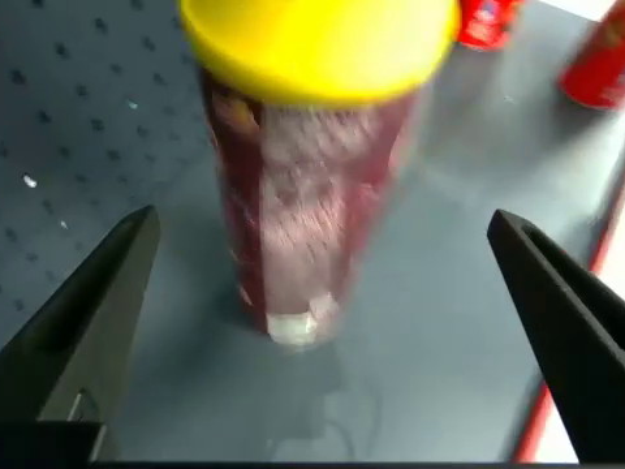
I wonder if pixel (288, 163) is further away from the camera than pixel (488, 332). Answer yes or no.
no
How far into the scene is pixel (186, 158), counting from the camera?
34.7 cm
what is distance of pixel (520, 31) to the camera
48.4 cm
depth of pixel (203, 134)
35.2 cm
